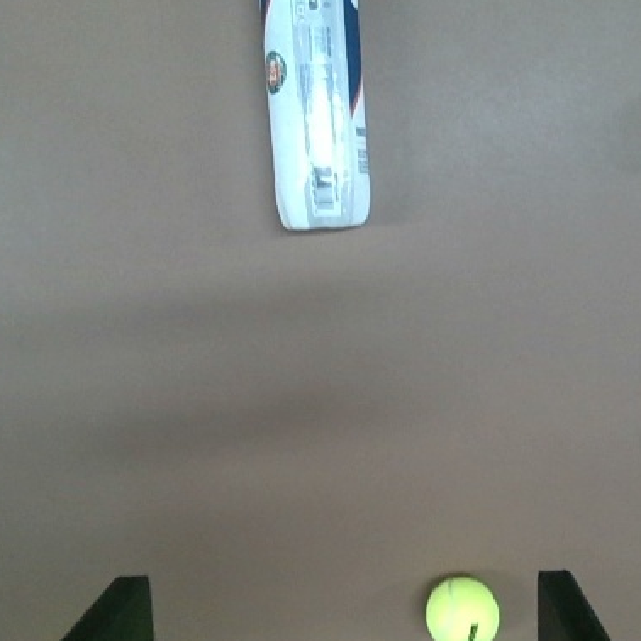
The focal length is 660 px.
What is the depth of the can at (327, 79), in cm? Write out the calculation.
Physical size ≈ 7.1 cm
Endpoints: (266, 83), (362, 77)
Apparent size = √((362 - 266)² + (83 - 77)²) = 96 px
Distance = focal length × physical size / apparent size = 660 × 7.1 / 96 = 48.8 cm
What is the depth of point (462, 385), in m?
0.596
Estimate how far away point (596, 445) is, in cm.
60.9
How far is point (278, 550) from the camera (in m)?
0.635
